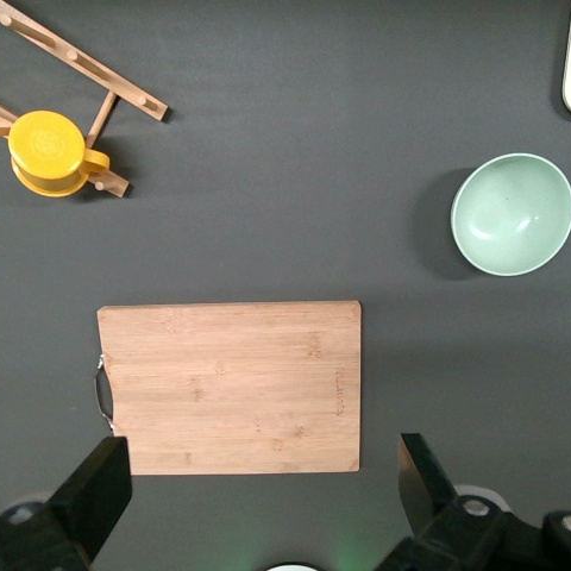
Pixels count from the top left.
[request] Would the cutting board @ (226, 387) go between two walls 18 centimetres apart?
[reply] No
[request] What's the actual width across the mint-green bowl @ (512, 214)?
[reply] 13.4 centimetres
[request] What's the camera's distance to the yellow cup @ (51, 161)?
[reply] 44.2 centimetres
